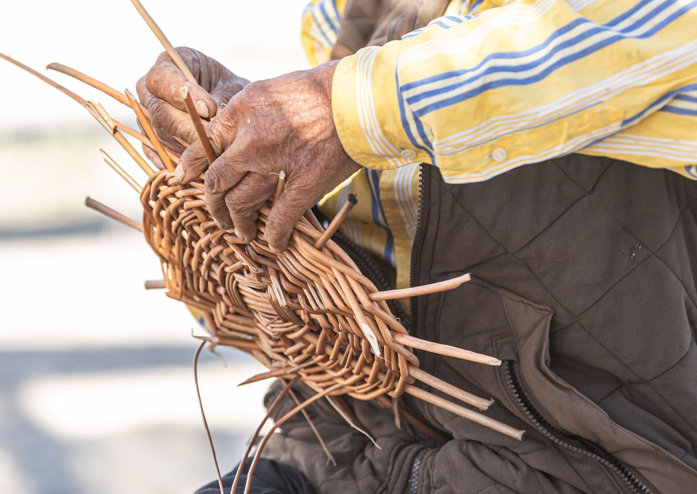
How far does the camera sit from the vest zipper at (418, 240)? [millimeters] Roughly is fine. The vest zipper at (418, 240) appears at a camera distance of 808 mm.
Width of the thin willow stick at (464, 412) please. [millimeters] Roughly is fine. The thin willow stick at (464, 412) is roughly 8 mm across.
